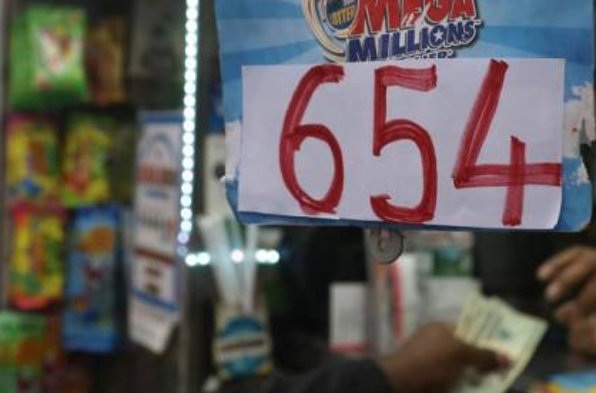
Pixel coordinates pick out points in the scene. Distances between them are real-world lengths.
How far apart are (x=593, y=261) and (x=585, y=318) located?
106 mm

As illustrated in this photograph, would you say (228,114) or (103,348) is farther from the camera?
(103,348)

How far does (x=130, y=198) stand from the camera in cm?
330

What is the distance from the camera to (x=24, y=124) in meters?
3.32

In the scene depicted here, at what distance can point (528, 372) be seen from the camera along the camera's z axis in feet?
5.81

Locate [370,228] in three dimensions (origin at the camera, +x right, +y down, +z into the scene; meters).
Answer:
(0.05, 0.02, 0.82)

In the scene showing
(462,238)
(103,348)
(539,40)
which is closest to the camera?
(539,40)

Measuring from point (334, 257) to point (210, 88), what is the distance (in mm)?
430

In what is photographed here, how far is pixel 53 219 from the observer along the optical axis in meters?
3.30

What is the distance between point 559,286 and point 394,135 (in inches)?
42.9

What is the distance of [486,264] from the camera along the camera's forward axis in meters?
2.07

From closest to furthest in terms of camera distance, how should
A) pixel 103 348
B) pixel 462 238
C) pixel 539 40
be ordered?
pixel 539 40 < pixel 462 238 < pixel 103 348

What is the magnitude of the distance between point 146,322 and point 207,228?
14.6 inches

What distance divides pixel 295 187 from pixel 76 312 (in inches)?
98.1

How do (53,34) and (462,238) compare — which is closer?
(462,238)

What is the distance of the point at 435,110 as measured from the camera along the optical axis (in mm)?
763

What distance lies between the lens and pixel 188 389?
7.55ft

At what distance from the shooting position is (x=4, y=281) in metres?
3.44

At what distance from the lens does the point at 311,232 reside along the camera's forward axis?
84.5 inches

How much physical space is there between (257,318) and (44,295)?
1.26 metres

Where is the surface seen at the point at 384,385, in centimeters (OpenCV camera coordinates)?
(13, 28, 156)

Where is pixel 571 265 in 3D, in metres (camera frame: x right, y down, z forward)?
(0.45, 0.11, 1.79)

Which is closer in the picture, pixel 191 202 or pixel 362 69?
pixel 362 69
